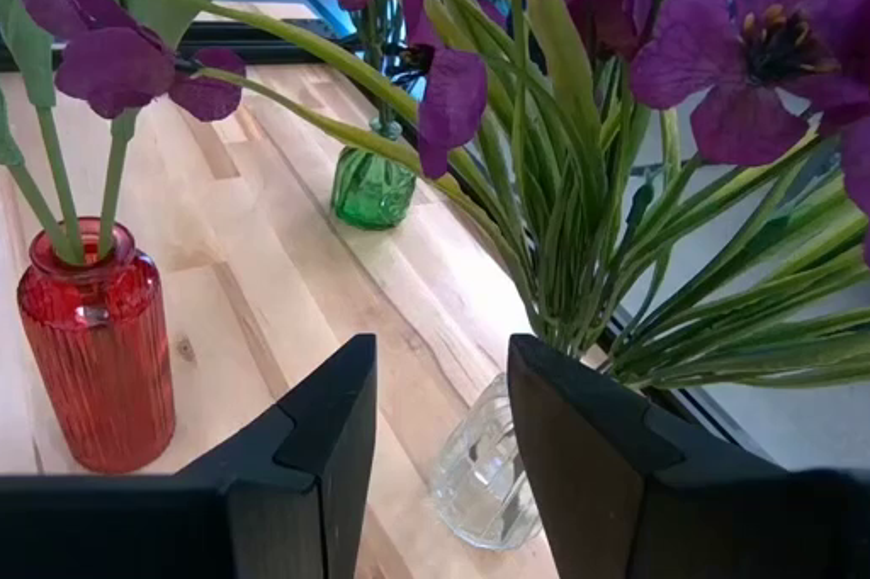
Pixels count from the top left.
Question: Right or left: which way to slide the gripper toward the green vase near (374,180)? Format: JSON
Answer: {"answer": "left"}

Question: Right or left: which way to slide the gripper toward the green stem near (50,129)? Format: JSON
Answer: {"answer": "left"}

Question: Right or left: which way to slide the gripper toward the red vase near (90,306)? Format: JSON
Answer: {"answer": "left"}

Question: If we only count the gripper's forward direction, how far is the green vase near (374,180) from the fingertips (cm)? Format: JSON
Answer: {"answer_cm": 33.9}

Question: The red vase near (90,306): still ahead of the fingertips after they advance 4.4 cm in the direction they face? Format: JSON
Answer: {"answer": true}

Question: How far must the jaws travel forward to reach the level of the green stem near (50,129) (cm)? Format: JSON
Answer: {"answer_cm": 9.8}

